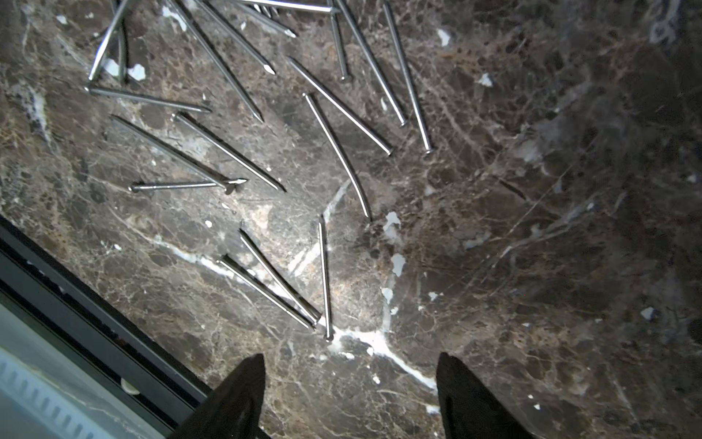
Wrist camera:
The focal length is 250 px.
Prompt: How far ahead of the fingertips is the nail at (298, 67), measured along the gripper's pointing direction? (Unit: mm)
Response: 87

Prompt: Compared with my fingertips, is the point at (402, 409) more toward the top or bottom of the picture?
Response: bottom

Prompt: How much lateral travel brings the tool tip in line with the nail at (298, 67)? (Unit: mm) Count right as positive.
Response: -27

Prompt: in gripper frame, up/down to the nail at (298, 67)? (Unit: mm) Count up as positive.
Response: 99

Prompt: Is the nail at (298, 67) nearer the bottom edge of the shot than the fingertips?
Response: no

